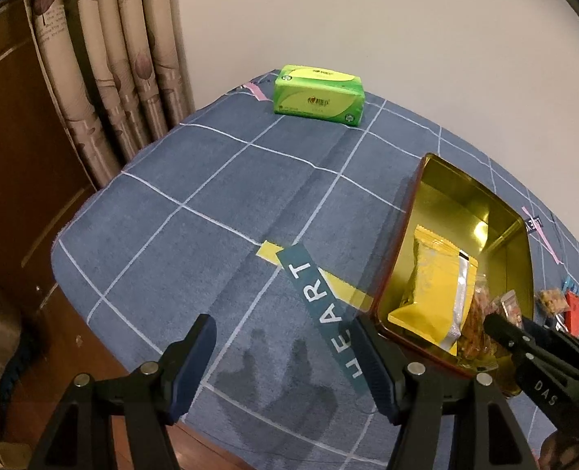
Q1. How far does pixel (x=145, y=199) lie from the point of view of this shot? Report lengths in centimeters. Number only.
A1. 24.6

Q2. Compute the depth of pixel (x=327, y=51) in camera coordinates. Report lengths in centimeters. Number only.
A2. 42.3

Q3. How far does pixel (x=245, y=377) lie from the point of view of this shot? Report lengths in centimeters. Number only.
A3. 15.8

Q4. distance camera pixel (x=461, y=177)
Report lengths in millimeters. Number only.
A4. 255

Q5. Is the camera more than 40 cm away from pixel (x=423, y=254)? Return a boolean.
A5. False

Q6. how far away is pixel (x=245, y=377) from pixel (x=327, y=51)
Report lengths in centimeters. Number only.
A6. 57.4

